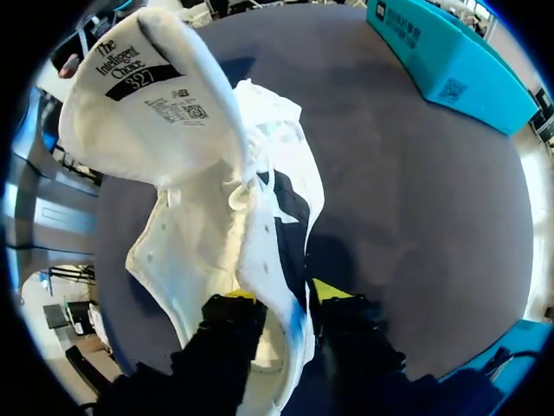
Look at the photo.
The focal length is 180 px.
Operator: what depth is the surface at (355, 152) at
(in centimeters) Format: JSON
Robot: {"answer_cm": 17.5}
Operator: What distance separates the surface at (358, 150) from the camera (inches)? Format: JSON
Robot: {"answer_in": 6.9}
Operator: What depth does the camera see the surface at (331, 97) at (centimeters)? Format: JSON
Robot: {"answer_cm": 19.3}
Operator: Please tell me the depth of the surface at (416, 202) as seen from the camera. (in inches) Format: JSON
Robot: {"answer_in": 6.2}
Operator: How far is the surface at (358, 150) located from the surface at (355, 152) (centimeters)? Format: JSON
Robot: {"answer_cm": 0.5}
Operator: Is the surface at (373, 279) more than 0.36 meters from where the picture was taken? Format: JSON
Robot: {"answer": false}
